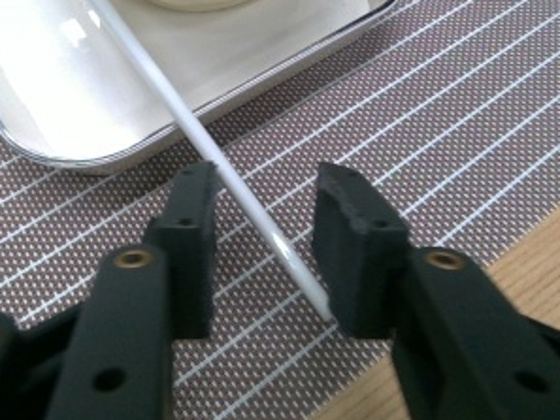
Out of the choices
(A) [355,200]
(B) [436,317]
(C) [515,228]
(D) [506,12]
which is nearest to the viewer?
(B) [436,317]

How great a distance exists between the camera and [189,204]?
80 mm

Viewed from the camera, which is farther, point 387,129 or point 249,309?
point 387,129

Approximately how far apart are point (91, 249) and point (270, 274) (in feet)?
0.174

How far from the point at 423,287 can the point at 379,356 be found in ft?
0.162

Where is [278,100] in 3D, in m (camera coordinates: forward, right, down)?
(0.143, -0.001, -0.038)

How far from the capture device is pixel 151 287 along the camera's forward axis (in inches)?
2.49

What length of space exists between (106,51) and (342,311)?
124 millimetres

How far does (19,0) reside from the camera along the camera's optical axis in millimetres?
152

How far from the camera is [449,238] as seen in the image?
126 millimetres

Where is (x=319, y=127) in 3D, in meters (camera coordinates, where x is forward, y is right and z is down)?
(0.139, 0.013, -0.028)

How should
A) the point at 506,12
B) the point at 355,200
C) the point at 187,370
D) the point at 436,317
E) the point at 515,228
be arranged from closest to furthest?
the point at 436,317 → the point at 355,200 → the point at 187,370 → the point at 515,228 → the point at 506,12

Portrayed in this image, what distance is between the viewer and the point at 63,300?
0.357 ft

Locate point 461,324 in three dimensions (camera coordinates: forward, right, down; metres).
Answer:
(0.060, 0.025, 0.016)

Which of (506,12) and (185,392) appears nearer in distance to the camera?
(185,392)

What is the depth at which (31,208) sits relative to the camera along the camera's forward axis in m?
0.119

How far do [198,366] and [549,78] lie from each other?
0.154 metres

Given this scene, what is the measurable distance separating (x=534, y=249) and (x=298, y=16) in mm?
112

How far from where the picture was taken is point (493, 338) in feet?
0.192

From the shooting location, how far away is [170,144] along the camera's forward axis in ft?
0.411

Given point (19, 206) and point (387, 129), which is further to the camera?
point (387, 129)

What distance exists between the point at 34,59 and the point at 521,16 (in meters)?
0.187

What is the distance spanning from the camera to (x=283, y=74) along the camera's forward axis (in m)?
0.130
